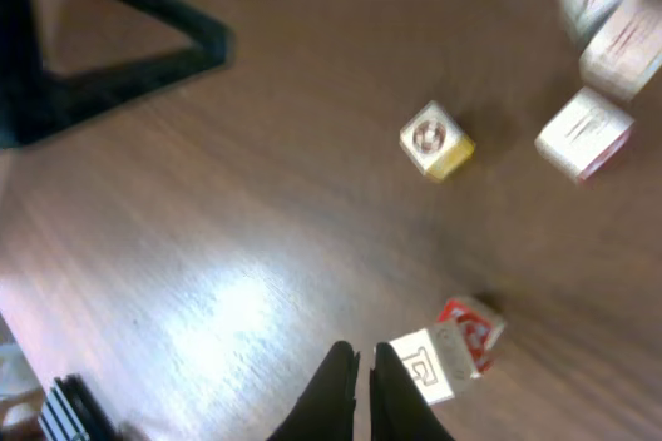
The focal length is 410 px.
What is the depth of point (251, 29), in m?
0.390
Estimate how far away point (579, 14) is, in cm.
22.1
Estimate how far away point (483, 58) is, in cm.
27.1
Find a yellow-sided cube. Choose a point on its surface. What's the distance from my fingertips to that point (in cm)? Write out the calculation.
Where the fingertips would meet: at (359, 363), depth ≈ 9.5 cm
Yellow-sided cube: at (436, 145), depth ≈ 24.8 cm
Ahead = object depth - fingertip depth = 24.8 - 9.5 = 15.3 cm
Right of the fingertips ≈ 4.7 cm
Down from the fingertips ≈ -7.6 cm
Total distance = sqrt(ahead^2 + right^2 + down^2) = sqrt(15.3^2 + 4.7^2 + (-7.6)^2) = 17.7 cm
